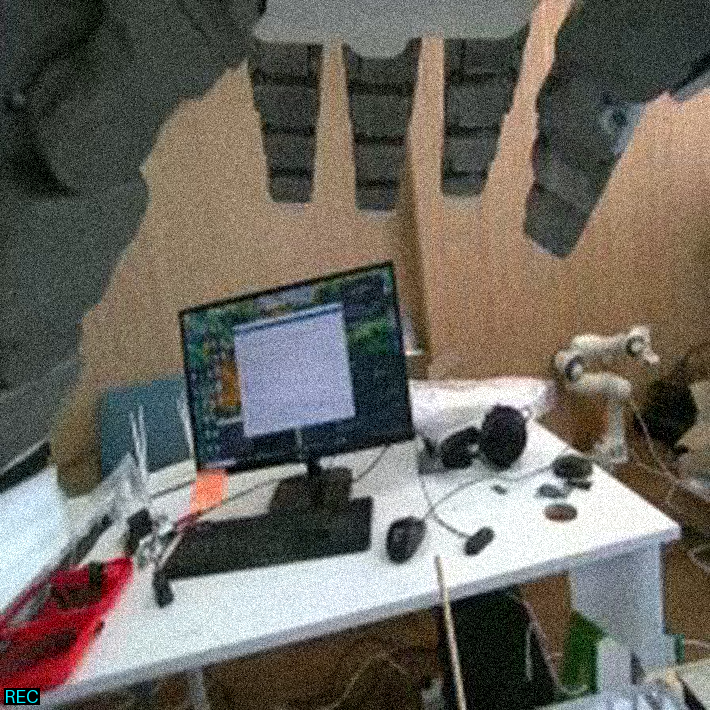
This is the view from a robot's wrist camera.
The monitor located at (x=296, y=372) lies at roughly 106.0 cm from the camera.
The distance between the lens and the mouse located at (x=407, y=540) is 79.1 cm.
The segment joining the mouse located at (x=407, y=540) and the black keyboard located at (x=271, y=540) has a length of 29.9 cm.
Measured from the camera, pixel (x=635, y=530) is 73.6 cm away.
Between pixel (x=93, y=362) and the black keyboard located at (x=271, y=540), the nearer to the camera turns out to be the black keyboard located at (x=271, y=540).
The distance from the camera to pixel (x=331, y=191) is 278.9 cm.
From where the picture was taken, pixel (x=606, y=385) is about 251.9 cm away.
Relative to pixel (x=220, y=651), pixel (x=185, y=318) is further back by 40.1 cm.
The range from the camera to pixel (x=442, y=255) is 262.1 cm.
